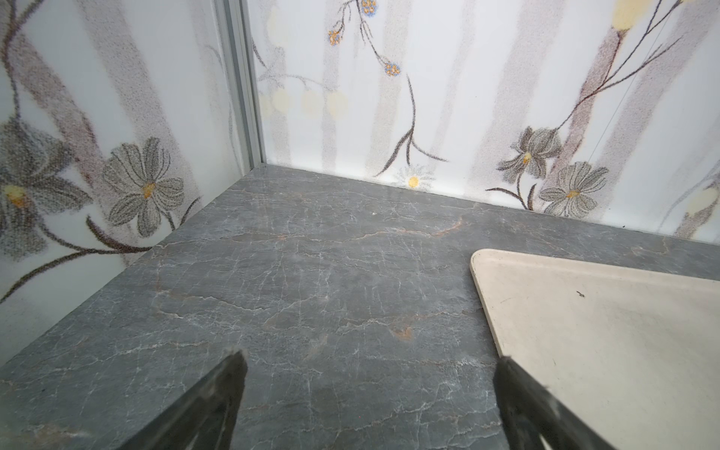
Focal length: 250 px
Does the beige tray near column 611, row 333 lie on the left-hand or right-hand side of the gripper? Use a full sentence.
Aligning the TCP with the beige tray near column 611, row 333 requires a shift to the right.
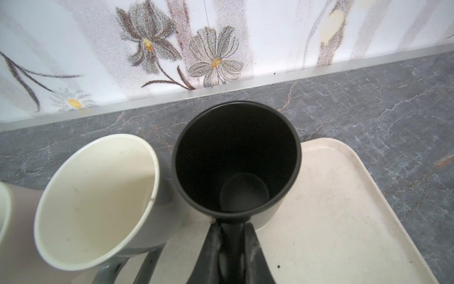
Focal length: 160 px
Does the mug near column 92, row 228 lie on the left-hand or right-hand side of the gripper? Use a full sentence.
Aligning the TCP with the mug near column 92, row 228 requires a shift to the left.
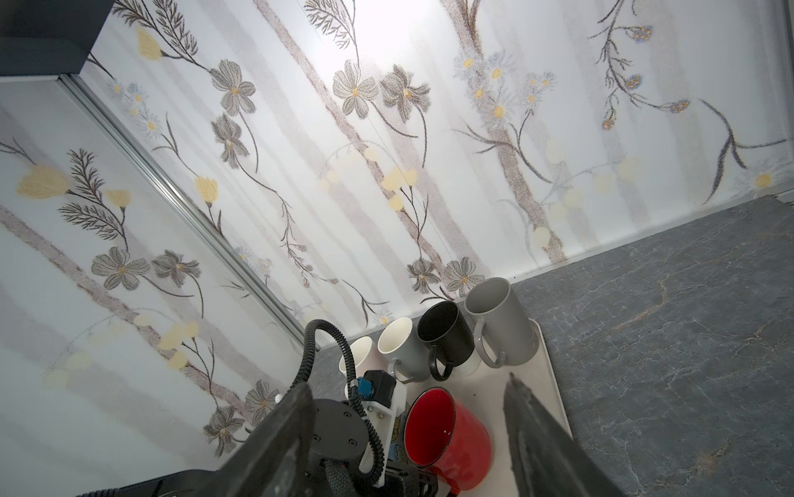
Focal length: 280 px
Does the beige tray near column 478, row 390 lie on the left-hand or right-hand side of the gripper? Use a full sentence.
Aligning the TCP with the beige tray near column 478, row 390 requires a shift to the right.
